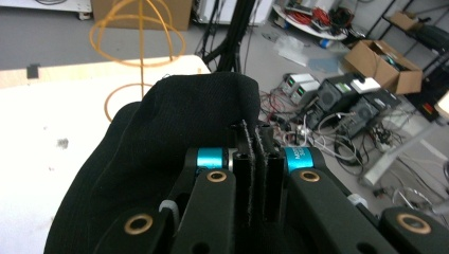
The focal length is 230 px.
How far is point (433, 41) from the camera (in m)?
2.123
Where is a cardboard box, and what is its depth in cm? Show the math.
Location: (401, 82)
Endpoints: (356, 45), (418, 91)
Size in the image = sqrt((418 - 356)**2 + (91 - 45)**2) = 77 px
Real size ~ 71.1 cm
Distance = focal length * real size / size in the image = 230 * 71.1 / 77 = 212.4 cm
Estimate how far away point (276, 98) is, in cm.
177.9
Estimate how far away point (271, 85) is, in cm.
190.2
